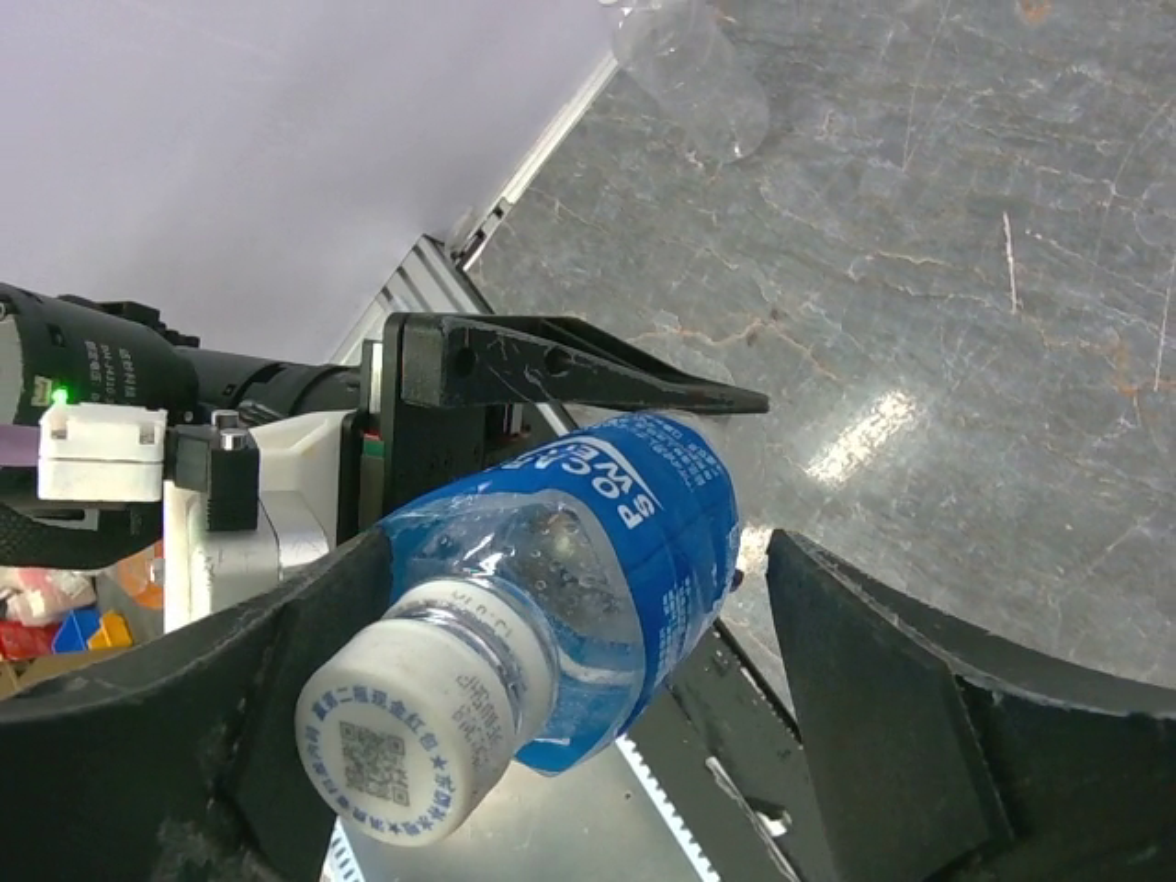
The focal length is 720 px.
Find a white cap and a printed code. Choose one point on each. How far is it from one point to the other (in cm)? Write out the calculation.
White cap: at (410, 726), depth: about 9.2 cm
Printed code: at (373, 754), depth: about 9.5 cm
Gap in the image plane: about 0.8 cm
Depth gap = 9.5 - 9.2 = 0.3 cm
Straight-line distance = sqrt(gap in the image plane^2 + depth gap^2) = sqrt(0.8^2 + 0.3^2) = 0.9 cm
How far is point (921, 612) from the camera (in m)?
0.096
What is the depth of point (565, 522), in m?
0.124
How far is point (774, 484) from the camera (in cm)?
53.4
